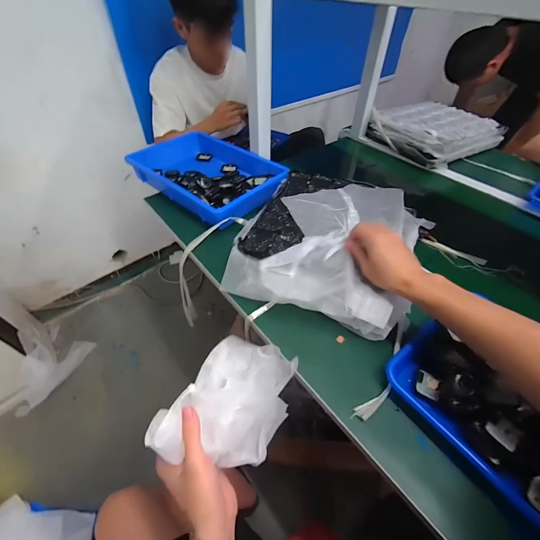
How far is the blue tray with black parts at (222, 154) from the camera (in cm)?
69.8
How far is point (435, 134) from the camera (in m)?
0.852
